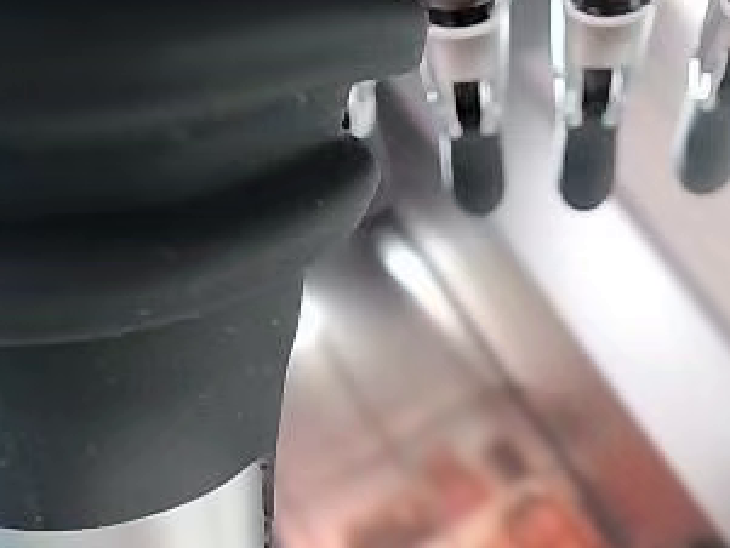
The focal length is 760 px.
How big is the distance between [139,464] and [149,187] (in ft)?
0.078

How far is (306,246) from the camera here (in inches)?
2.54

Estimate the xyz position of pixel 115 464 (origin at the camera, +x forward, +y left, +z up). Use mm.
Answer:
(66, 21, -16)

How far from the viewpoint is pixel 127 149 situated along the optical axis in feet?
0.191

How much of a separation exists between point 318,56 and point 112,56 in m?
0.013

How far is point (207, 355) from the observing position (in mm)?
65

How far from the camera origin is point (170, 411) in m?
0.066

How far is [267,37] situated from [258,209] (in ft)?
0.040

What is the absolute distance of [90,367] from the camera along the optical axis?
0.063 metres

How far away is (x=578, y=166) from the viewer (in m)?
0.161

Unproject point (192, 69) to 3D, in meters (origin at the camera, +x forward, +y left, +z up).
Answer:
(0.055, 0.011, 0.013)

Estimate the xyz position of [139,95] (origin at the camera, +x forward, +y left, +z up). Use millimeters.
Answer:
(55, 14, 11)

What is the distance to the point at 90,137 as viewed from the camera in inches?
2.23

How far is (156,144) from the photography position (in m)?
0.059

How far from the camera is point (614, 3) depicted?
0.405ft

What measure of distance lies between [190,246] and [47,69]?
0.014 metres
